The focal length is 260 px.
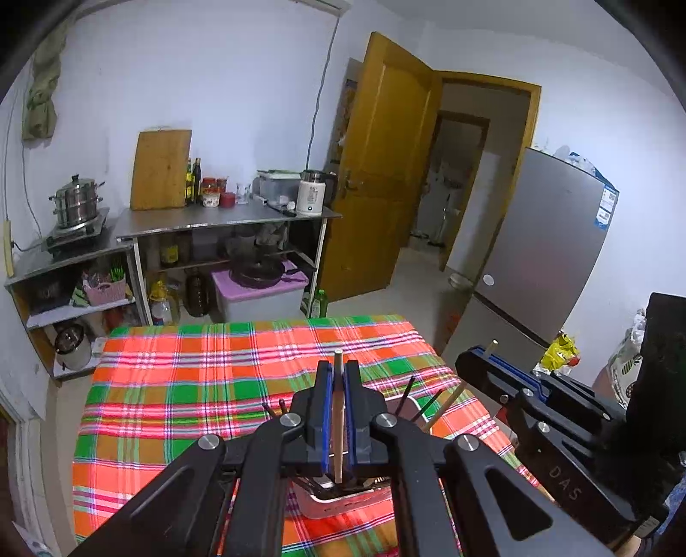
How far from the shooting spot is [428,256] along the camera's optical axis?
347.2 centimetres

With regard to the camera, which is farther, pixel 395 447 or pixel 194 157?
pixel 194 157

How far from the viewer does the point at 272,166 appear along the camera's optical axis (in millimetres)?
1495

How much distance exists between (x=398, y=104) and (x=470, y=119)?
1670mm

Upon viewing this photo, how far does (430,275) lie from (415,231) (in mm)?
1023

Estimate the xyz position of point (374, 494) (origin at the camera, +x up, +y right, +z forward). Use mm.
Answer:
(-229, 40, 247)

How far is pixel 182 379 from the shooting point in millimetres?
394

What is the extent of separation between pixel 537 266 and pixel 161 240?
6.133ft

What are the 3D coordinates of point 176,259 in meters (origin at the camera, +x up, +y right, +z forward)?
(0.232, -0.927, 1.279)

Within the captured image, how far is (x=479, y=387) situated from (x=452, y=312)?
2357 mm

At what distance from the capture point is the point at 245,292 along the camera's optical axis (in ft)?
4.438

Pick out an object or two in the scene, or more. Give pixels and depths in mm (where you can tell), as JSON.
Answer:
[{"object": "pink plastic bin", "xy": [343, 506]}, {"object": "table", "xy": [180, 386], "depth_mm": 378}, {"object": "grey fridge", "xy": [536, 257], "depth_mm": 910}, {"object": "pale wooden chopstick", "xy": [338, 411]}, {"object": "yellow door", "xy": [377, 184], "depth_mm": 1664}]

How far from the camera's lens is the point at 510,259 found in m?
1.016

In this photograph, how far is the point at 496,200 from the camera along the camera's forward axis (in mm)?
2381

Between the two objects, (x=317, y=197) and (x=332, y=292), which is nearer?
(x=317, y=197)

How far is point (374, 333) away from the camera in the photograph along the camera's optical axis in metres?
0.641

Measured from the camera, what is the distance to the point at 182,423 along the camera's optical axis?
1.052ft

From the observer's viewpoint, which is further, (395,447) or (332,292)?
(332,292)
